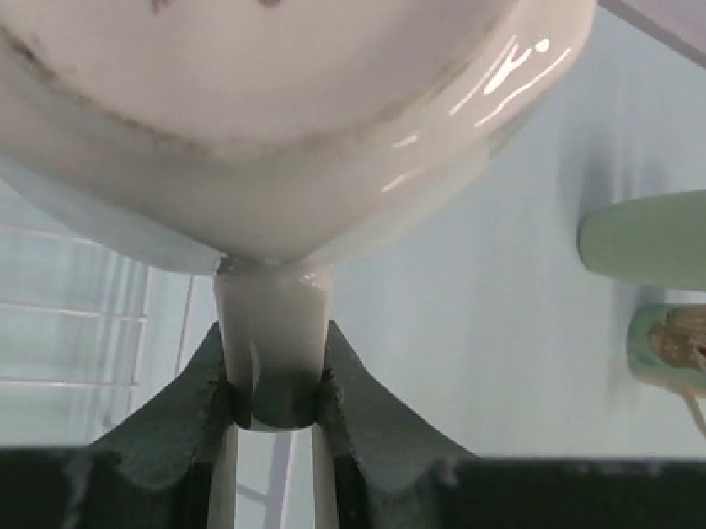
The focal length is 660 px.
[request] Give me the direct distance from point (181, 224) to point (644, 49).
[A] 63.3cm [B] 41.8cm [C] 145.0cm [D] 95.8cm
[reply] A
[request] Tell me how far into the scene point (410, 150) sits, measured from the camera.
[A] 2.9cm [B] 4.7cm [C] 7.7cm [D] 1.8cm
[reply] C
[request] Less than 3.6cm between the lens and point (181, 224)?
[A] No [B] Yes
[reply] A
